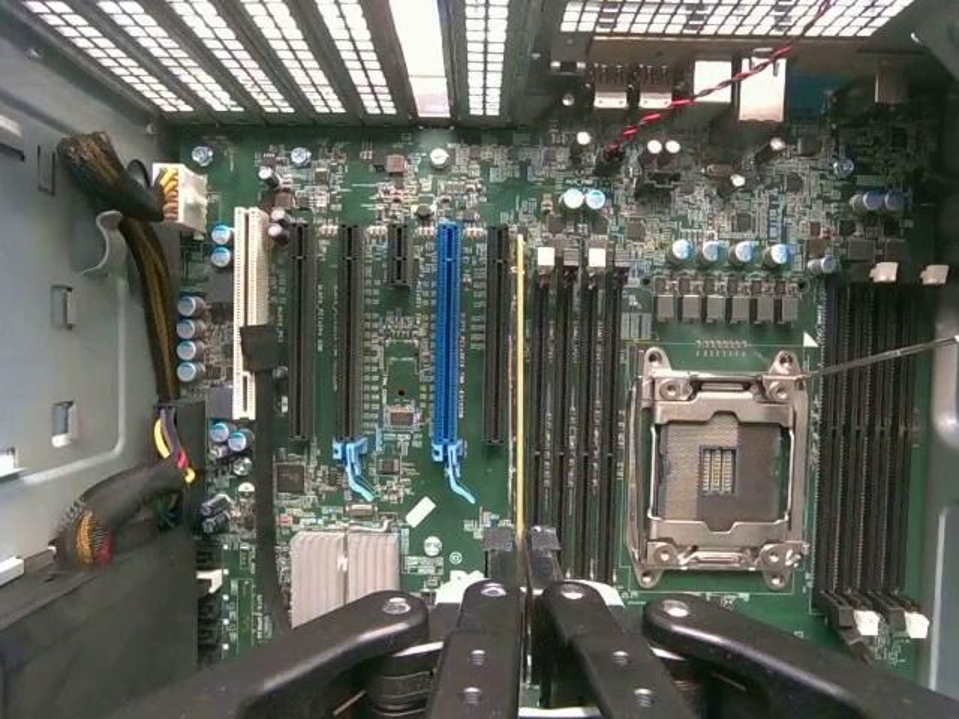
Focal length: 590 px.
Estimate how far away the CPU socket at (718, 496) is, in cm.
25.0
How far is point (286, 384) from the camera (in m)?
0.250
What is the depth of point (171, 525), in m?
0.228
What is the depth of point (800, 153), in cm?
24.7
